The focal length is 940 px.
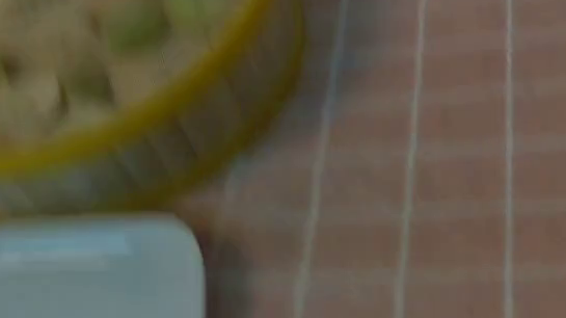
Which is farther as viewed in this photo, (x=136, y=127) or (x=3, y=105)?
(x=3, y=105)

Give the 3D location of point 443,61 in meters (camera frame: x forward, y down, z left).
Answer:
(0.532, -0.054, -0.089)

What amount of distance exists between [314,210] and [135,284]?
3.90 inches

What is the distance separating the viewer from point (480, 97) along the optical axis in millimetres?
507

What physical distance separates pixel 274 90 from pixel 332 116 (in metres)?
0.036

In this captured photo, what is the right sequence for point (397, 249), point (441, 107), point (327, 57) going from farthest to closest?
point (327, 57), point (441, 107), point (397, 249)

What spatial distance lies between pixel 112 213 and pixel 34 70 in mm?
130

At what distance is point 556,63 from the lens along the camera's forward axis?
507mm

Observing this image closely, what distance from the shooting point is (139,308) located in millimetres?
466

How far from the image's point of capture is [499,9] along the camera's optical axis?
54.9cm

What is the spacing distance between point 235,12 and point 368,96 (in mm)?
90

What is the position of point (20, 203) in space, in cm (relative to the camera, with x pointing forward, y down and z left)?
(49.2, 2.3, 13.9)

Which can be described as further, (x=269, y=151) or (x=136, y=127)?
(x=269, y=151)

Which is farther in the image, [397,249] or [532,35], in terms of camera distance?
[532,35]

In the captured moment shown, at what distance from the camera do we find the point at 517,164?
46.9 cm

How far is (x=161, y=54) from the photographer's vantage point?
1.805 feet

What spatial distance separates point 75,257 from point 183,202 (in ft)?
0.214

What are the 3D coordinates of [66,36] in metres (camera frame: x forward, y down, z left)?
(0.587, -0.076, 0.135)

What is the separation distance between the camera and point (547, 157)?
1.532 ft

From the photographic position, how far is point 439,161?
484 mm

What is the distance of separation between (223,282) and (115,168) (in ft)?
0.261

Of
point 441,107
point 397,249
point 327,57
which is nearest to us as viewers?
point 397,249

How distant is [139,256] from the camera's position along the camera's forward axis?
47.8 cm
